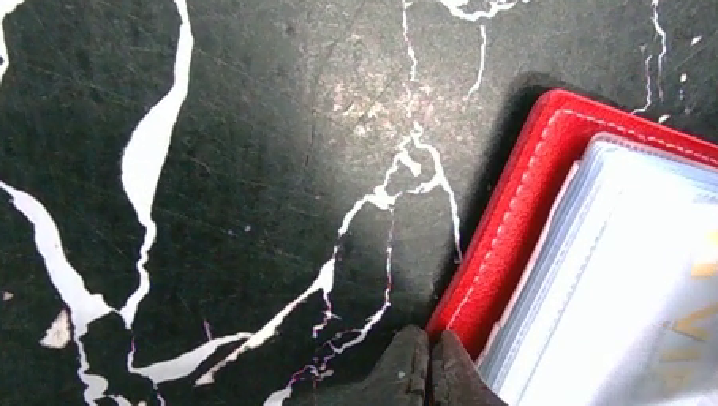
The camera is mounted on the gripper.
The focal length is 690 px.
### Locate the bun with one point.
I can't find the bun in this picture.

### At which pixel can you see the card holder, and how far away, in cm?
(524, 187), 13.3 cm

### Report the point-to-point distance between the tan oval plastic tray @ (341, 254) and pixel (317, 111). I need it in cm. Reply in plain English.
I can't see the tan oval plastic tray here.

